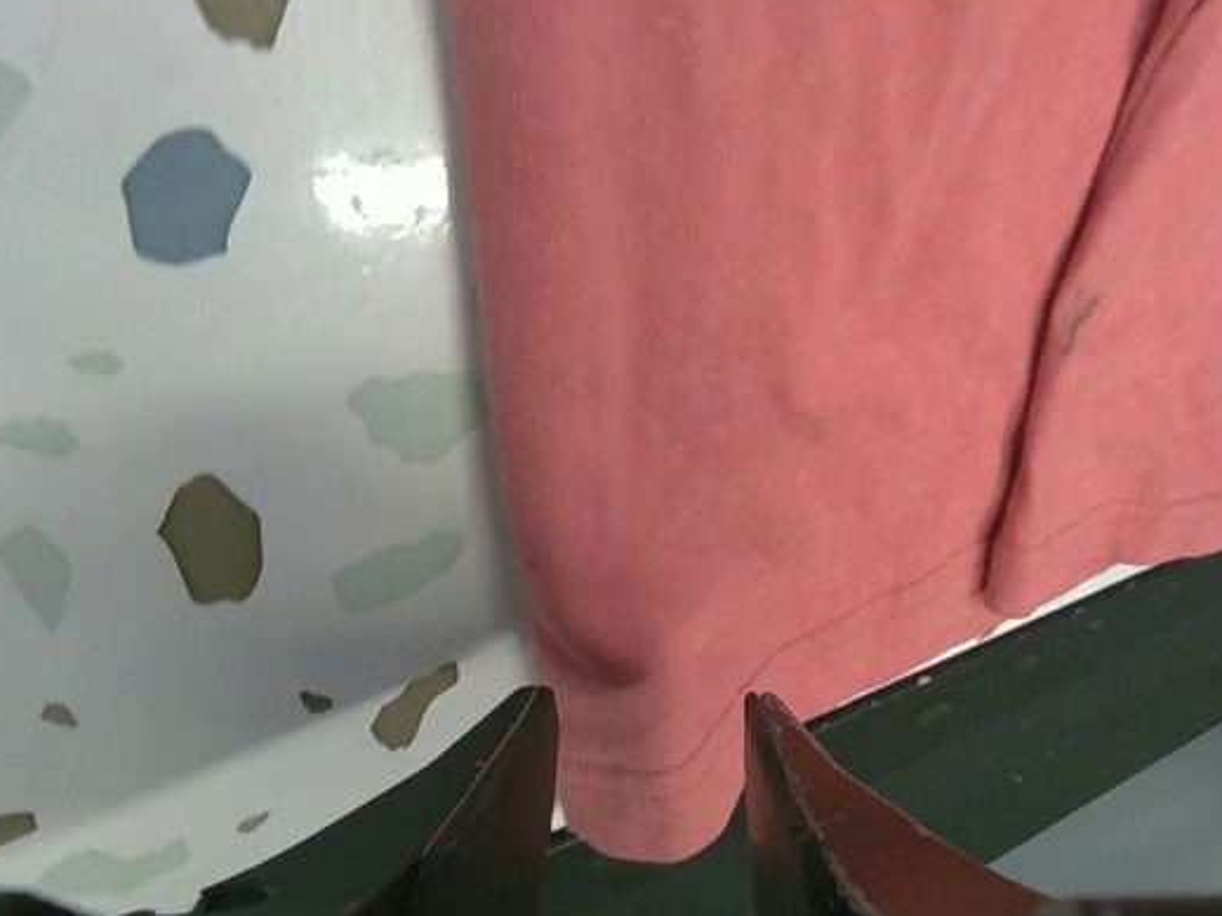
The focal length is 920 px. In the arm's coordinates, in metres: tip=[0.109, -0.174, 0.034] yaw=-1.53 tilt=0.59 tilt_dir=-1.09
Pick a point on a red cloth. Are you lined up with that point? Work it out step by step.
Red cloth: pixel (888, 286)
Going straight down, the gripper lands at: (598, 643)
Error right in the image ≈ 0.063 m
Error up in the image ≈ 0.051 m
Image right, in the arm's axes = (cos(yaw), sin(yaw)) = (cos(-1.53), sin(-1.53)) = (0.041, -0.999)
Image up, in the arm's axes = (-sin(yaw), cos(yaw)) = (0.999, 0.041)
Move = error right · image right + error up · image up = 0.063 · (0.041, -0.999) + 0.051 · (0.999, 0.041) = (0.054, -0.061) m
Target = tip + move = (0.109, -0.174) + (0.054, -0.061) = (0.163, -0.235) m
Length of the move = √(0.054² + (-0.061)²) = 0.081 m
Lined up (within 0.02 m)? 0.081 ≥ 0.02, so no
